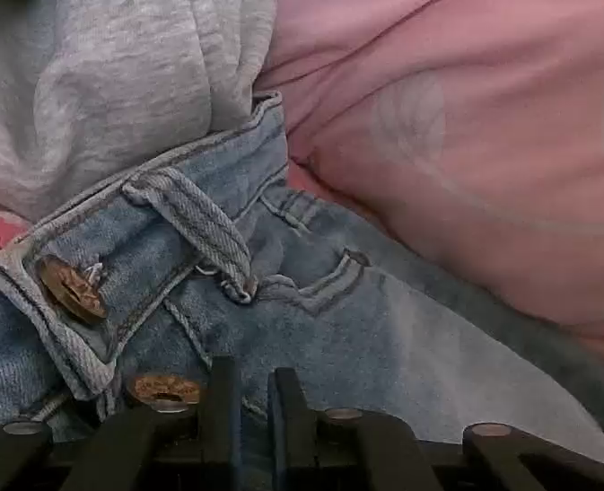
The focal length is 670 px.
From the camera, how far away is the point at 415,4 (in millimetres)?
267

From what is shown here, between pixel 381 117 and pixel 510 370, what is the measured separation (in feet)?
0.41

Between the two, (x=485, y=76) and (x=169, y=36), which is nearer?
(x=169, y=36)

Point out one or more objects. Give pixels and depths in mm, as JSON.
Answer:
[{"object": "pink shirt", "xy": [602, 101], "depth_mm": 248}]

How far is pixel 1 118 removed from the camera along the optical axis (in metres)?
0.17

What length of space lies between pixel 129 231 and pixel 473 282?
0.574 ft

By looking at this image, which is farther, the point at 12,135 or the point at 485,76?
the point at 485,76

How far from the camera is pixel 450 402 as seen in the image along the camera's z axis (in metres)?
0.20

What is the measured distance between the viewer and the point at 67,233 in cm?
14.8

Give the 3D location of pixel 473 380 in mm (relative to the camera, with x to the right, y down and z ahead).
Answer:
(57, 45, 217)

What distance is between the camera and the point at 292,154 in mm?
335

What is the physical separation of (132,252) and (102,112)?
4.7cm

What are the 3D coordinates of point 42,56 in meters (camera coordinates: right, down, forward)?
(-0.073, -0.054, 0.176)

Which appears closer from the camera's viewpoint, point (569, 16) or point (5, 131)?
point (5, 131)

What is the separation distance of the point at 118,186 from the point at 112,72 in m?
0.03

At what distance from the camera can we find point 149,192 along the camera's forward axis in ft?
0.57

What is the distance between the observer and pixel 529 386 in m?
0.23

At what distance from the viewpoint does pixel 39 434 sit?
0.09m
